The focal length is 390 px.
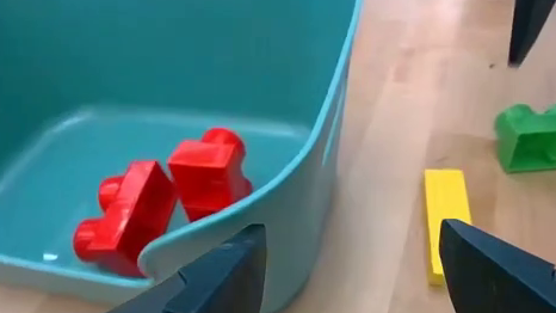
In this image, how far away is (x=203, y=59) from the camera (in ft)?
0.893

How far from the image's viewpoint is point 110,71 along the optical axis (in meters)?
0.309

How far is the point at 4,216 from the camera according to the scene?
0.902ft

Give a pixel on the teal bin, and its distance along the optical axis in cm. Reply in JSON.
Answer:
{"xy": [286, 140], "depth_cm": 28.3}

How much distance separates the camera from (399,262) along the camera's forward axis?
0.210 metres

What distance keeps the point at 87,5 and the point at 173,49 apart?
0.063m

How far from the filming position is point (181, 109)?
0.311 meters

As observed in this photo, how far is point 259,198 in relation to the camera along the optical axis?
0.355 ft

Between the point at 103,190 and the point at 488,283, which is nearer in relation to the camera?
the point at 488,283

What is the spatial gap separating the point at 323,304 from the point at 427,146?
0.136 meters

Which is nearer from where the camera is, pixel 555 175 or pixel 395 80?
pixel 555 175

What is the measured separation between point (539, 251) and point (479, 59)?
0.623 feet

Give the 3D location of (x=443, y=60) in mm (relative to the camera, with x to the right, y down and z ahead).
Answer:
(146, -85, 333)

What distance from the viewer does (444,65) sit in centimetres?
32.8

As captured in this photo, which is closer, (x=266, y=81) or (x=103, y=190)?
(x=103, y=190)

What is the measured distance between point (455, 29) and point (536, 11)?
165 millimetres

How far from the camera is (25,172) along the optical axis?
0.304 metres

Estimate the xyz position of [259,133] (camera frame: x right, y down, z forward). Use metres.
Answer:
(-0.013, -0.017, 0.292)
